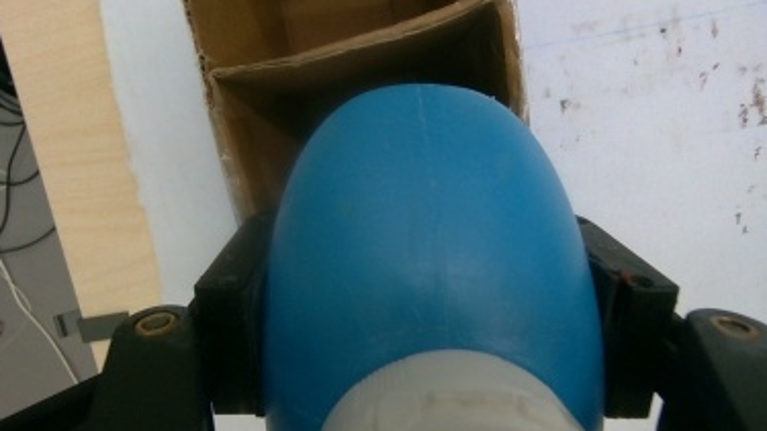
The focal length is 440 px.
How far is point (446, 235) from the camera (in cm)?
7.0
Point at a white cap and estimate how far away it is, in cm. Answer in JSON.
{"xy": [450, 401], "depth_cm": 5.3}
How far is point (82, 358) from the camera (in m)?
1.111
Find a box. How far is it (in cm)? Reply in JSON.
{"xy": [313, 31], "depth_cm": 29.8}
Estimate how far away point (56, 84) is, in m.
0.338
